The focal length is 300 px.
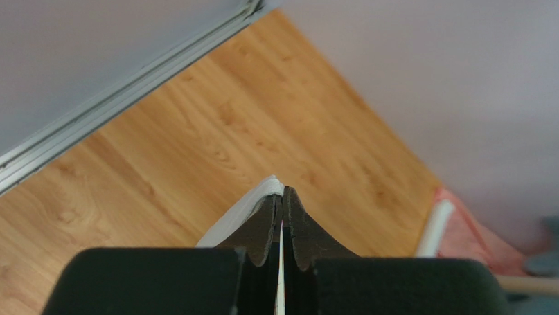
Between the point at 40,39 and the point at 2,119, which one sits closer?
the point at 40,39

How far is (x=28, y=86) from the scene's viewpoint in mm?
333

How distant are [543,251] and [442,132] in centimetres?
31.8

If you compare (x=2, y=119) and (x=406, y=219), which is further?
(x=406, y=219)

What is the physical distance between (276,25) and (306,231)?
2.075ft

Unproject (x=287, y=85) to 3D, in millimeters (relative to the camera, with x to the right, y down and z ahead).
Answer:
(17, -146, 606)

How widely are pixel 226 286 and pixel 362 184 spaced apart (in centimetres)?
60.5

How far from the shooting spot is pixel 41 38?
0.304 meters

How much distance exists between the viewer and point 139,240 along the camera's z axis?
40.8 centimetres

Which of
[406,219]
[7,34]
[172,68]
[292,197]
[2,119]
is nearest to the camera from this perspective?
[292,197]

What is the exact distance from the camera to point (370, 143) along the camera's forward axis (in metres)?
0.654

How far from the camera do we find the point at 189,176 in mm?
465

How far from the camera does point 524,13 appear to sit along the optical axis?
406mm

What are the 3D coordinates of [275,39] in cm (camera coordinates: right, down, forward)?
(-0.9, -25.1, 63.2)

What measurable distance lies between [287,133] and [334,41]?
220 mm

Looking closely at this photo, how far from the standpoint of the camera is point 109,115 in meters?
0.443

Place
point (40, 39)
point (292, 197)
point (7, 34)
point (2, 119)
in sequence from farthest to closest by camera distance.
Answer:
point (2, 119)
point (40, 39)
point (7, 34)
point (292, 197)

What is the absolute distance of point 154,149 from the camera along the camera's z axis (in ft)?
1.496

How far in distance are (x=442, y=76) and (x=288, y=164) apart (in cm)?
31.7

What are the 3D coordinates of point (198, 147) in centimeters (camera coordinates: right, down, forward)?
(-13.1, -1.6, 48.7)

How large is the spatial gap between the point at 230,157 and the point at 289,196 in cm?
38.3

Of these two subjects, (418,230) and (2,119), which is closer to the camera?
(2,119)

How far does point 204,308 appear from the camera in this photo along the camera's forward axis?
0.030m
